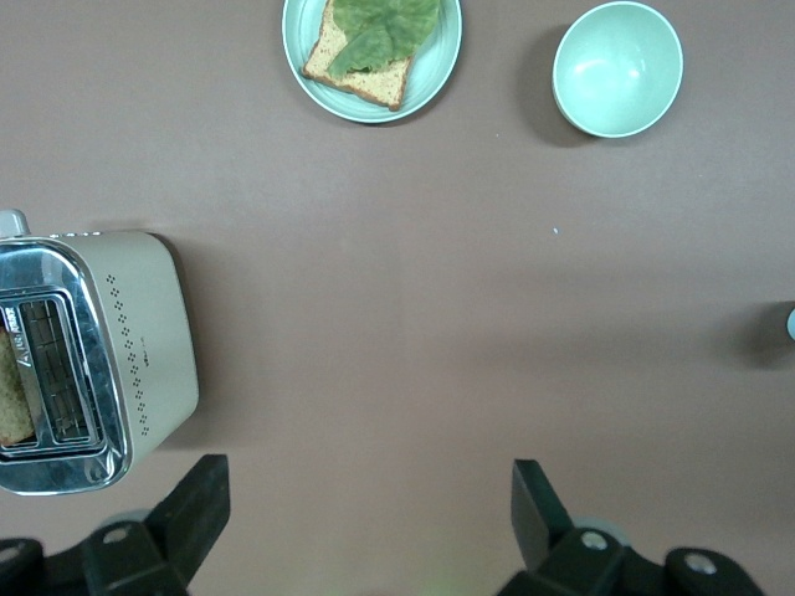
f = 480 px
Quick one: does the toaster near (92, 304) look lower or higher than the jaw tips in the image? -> higher
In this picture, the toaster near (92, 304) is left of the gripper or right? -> left
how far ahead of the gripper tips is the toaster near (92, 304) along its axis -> 10.8 in
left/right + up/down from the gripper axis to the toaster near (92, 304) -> 10.7 in to the left, 1.5 in up
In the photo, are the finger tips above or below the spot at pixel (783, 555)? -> above
